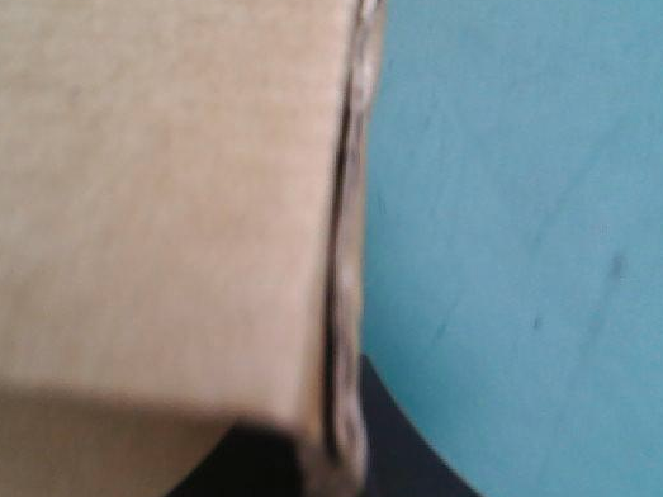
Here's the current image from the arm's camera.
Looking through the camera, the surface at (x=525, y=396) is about 234 millimeters away.
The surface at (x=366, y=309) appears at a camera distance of 239 millimeters.
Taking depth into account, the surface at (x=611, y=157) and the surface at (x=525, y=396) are 94 millimeters apart.
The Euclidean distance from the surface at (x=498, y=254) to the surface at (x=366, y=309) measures 54 millimeters.
